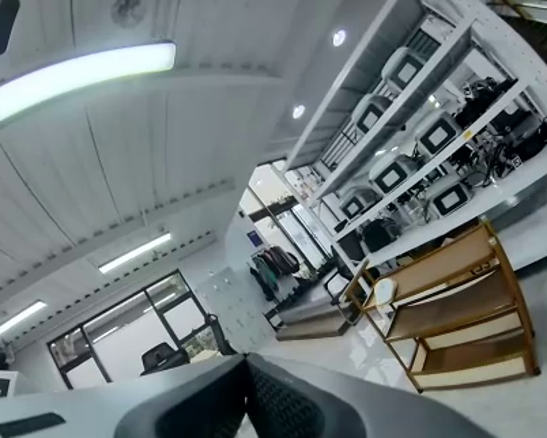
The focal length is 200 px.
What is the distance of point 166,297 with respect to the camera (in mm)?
3997

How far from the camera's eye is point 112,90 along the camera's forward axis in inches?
45.12

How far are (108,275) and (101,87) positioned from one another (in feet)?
11.293

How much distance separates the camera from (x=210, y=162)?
9.481 feet

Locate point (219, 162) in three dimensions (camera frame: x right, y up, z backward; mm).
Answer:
(-786, 860, -3028)

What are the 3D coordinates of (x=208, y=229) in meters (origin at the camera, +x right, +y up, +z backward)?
(-1.529, -0.220, -4.745)

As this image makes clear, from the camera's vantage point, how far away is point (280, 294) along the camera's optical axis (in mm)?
4580

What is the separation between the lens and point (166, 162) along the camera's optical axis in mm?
2291

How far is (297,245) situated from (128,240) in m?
4.654

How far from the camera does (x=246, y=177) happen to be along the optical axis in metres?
3.461

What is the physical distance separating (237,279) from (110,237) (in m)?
2.668

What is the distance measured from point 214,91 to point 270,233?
178.01 inches

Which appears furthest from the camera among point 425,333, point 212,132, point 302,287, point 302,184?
point 302,287

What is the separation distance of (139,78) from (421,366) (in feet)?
9.074

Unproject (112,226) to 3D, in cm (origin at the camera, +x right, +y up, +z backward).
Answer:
(-218.1, -2.7, -233.3)

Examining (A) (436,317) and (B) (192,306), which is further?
(B) (192,306)

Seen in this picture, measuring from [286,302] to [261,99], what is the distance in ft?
12.994

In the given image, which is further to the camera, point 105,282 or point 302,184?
point 105,282

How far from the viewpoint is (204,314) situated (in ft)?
13.635

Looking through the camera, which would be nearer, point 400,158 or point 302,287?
point 400,158

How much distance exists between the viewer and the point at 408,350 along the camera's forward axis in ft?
4.143

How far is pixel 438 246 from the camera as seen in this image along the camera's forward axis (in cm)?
139.3

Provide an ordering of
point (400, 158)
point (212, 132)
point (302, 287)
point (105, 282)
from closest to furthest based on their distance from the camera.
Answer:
1. point (400, 158)
2. point (212, 132)
3. point (105, 282)
4. point (302, 287)
